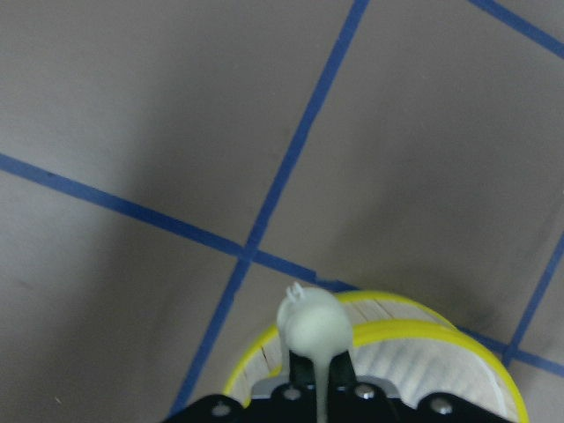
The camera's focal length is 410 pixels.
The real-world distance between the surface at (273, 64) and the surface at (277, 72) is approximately 0.6 centimetres.
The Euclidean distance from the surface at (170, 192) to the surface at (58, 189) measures 7.2 centimetres.
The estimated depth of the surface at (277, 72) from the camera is 28.4 centimetres.
